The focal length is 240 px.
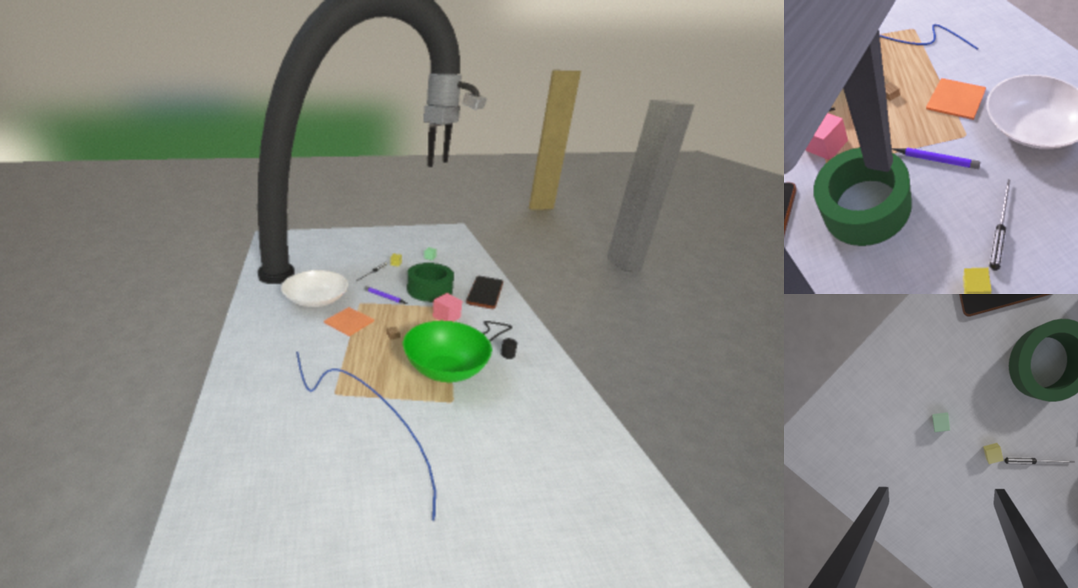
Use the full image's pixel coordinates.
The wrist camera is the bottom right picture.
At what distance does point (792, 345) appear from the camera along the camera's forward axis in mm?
980

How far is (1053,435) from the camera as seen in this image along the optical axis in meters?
0.400

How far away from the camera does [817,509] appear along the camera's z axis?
1192mm

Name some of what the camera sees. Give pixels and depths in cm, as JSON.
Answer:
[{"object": "cube", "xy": [940, 422], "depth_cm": 37.2}, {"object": "screwdriver", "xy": [1028, 461], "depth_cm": 40.2}, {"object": "block", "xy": [993, 453], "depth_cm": 38.6}]

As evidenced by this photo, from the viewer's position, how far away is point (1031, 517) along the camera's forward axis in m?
0.447

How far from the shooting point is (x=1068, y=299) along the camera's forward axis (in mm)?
342

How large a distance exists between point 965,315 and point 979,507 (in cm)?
32.7

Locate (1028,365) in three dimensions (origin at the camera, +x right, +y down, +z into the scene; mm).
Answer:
(136, -105, 324)

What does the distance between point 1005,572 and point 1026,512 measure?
0.476ft

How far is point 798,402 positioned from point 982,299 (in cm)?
95.4

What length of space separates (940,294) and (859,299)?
2.386 feet

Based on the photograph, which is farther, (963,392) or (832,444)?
(832,444)

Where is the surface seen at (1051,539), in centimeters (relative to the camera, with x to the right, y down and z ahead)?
(23.9, 19.5, 46.0)

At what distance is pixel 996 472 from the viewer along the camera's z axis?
422 millimetres

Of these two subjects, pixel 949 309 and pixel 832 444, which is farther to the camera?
pixel 832 444

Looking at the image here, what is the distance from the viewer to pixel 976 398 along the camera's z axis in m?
0.386

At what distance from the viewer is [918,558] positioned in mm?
478
